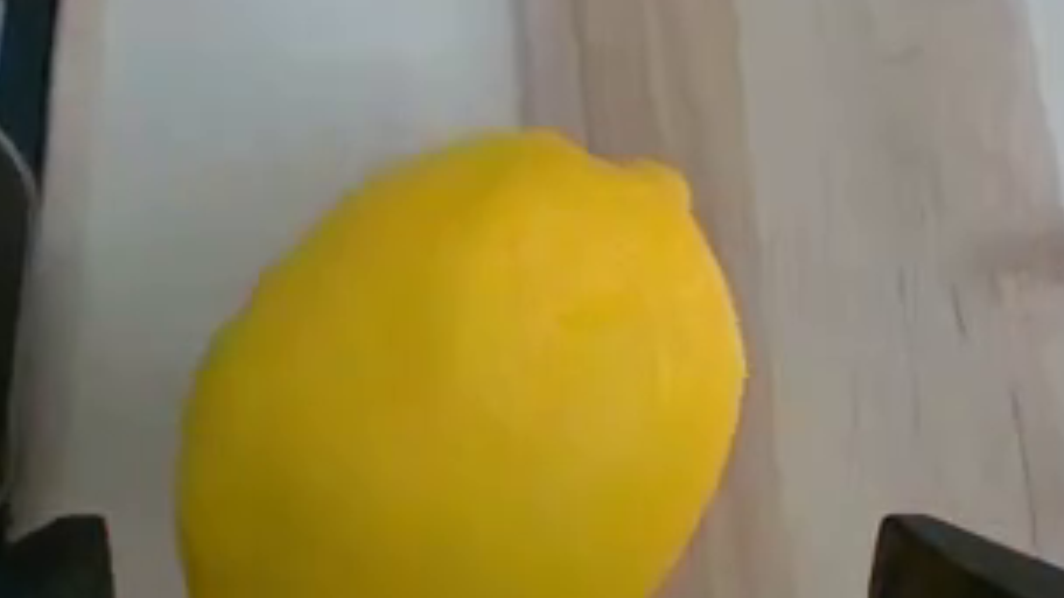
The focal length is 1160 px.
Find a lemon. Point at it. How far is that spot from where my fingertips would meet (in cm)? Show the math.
Where the fingertips would meet: at (529, 583), depth ~ 10.9 cm
Lemon: at (463, 407), depth ~ 9.4 cm
Ahead = object depth - fingertip depth = 9.4 - 10.9 = -1.5 cm
Right of the fingertips ~ -0.7 cm
Down from the fingertips ~ -1.7 cm
Distance = sqrt(ahead**2 + right**2 + down**2) = sqrt((-1.5)**2 + (-0.7)**2 + (-1.7)**2) = 2.4 cm
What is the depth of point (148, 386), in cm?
14.5
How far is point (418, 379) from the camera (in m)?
0.10
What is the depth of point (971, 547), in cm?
9.8
